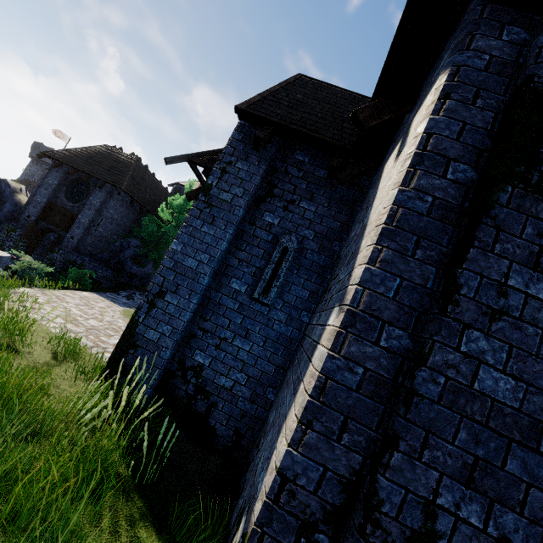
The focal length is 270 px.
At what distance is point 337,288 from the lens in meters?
3.12

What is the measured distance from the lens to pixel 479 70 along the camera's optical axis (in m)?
2.43

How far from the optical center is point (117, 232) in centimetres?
2080

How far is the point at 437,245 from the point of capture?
7.09 feet

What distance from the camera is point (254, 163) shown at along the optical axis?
5500 millimetres

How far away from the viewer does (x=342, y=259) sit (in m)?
4.14

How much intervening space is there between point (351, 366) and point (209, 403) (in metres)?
3.74

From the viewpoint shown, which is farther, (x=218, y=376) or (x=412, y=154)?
(x=218, y=376)

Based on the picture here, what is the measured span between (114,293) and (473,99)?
1748 centimetres

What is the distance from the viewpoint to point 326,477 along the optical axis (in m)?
1.91

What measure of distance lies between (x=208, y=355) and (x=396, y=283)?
3.92 m

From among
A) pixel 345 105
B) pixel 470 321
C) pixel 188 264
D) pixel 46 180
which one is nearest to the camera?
pixel 470 321

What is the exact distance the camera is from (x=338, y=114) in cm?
629

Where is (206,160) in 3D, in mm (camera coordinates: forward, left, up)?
(5992, 1433, 2444)

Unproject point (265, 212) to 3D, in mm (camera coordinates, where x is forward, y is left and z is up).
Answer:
(5512, 129, 1197)

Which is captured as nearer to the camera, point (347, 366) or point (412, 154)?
point (347, 366)

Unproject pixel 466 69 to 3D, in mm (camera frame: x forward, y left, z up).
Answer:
(2441, -1751, 1820)

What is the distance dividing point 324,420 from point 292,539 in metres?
0.79

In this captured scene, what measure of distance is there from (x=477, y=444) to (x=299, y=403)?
1.16 metres

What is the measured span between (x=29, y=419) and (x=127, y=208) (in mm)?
20104

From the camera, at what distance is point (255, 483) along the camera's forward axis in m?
2.54

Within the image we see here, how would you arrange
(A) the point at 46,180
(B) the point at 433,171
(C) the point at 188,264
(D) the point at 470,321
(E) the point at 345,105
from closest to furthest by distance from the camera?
(D) the point at 470,321 < (B) the point at 433,171 < (C) the point at 188,264 < (E) the point at 345,105 < (A) the point at 46,180

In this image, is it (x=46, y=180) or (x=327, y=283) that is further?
(x=46, y=180)
